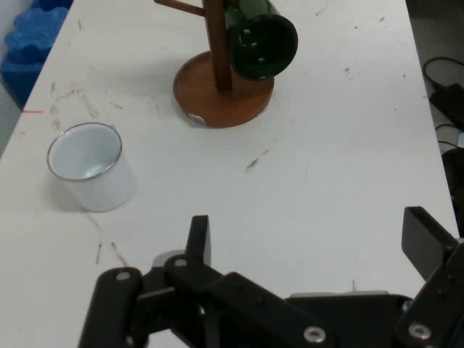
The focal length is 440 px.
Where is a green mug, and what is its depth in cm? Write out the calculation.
Location: (260, 40)
Edges: (228, 42), (297, 36)
Size in pixels = √((297 - 228)² + (42 - 36)²) = 69 px
Real size ≈ 8.5 cm
Depth = focal length · real size / size in pixels = 440 · 8.5 / 69 = 54.2 cm
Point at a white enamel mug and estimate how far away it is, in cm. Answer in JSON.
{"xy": [90, 167], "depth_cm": 58.6}
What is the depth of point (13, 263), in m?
0.515
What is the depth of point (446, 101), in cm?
125.6
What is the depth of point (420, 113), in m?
0.596
